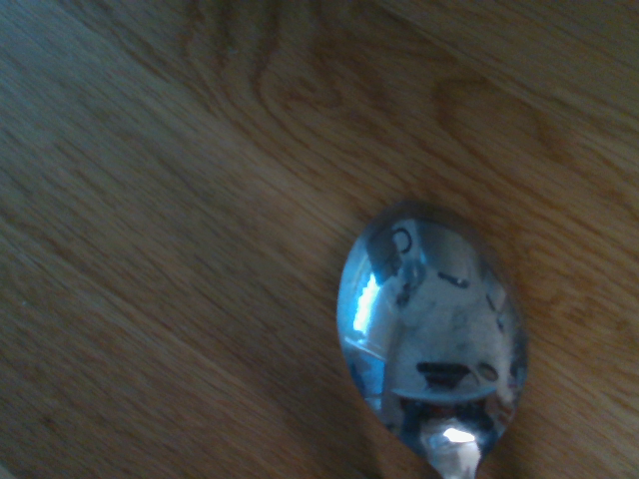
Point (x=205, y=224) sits 0.16 m from the camera.
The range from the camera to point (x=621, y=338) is 0.15 m.
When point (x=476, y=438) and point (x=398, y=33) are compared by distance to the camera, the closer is point (x=476, y=438).
